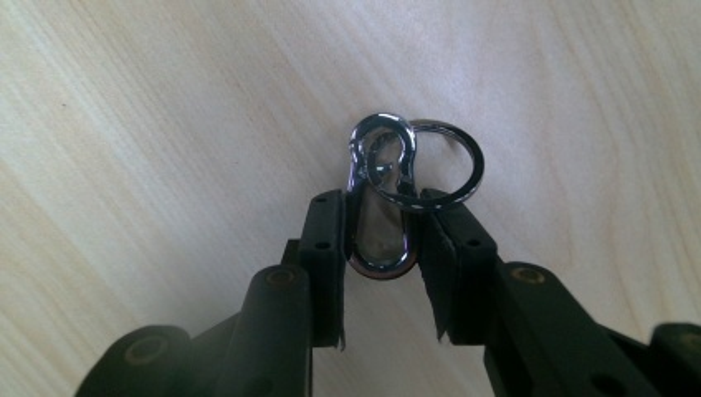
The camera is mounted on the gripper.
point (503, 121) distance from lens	104 millimetres
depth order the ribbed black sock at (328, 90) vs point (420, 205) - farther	Ribbed black sock not found
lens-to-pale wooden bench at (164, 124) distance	107 millimetres
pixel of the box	Not found
